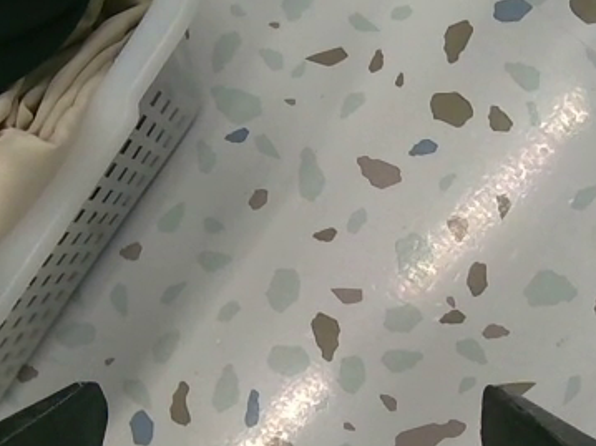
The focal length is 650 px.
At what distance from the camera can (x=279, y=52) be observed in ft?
1.008

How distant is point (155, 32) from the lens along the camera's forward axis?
7.95 inches

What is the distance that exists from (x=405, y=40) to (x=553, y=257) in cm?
11.5

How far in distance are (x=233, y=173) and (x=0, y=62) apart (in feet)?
0.433

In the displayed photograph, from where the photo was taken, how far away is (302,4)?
309 millimetres

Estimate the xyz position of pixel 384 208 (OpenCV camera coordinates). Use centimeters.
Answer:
(3.7, -0.6, 28.1)

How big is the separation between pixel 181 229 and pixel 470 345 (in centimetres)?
14.0

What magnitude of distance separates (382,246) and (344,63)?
0.279 feet

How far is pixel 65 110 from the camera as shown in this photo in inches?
7.67

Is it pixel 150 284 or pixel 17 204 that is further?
pixel 150 284

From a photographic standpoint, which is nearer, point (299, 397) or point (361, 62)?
point (299, 397)

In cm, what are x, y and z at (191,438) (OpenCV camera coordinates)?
(-4.8, 9.6, 28.3)

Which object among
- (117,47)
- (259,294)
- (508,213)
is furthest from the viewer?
(259,294)

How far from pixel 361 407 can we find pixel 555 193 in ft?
0.393

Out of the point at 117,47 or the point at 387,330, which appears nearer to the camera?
the point at 117,47

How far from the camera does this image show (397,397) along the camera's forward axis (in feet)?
0.865

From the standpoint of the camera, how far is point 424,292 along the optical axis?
269 mm

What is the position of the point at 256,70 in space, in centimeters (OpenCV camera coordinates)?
(-1.9, -7.0, 30.8)

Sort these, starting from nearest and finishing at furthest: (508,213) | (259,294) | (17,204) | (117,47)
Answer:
(17,204) → (117,47) → (508,213) → (259,294)

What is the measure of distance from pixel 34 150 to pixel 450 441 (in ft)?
0.617

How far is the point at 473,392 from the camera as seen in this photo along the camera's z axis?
0.256 meters

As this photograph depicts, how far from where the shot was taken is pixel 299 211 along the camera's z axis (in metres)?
0.290

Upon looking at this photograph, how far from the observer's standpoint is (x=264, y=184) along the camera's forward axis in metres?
0.297
